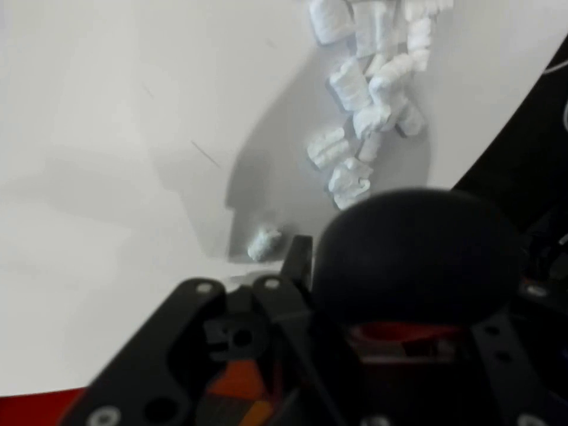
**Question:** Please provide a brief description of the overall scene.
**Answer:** A number of small white, crumpled pieces lie on a pale surface, most of them gathered in a loose cluster, with one lying apart. Dark mechanical parts and a rounded black object occupy the foreground, and shadows fall across the surface.

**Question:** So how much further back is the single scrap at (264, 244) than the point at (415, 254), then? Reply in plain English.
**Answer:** The single scrap at (264, 244) is more remote from the camera than the point at (415, 254) by 25.6cm.

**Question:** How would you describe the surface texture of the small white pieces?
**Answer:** Crumpled and wrinkled

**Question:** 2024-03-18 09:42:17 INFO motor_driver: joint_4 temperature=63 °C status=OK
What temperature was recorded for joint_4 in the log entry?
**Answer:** The recorded temperature for joint_4 was 63 °C.

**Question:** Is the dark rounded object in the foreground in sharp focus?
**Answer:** No, the dark rounded object in the foreground appears blurred.

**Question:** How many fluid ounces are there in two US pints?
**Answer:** There are 32 US fluid ounces in two US pints.

